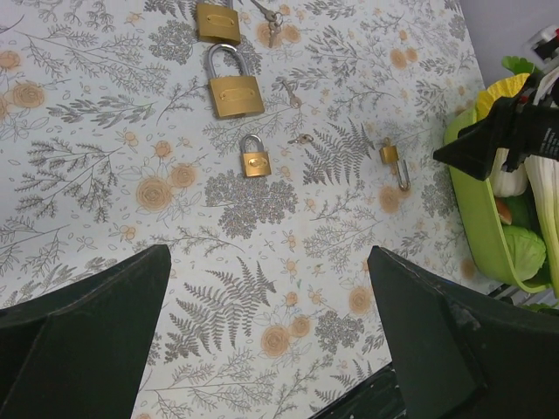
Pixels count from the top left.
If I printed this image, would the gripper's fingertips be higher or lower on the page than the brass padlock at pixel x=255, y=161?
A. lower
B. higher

A.

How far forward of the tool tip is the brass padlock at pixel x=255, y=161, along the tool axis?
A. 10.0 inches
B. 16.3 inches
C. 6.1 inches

A.

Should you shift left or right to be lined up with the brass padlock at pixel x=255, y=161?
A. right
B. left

B.

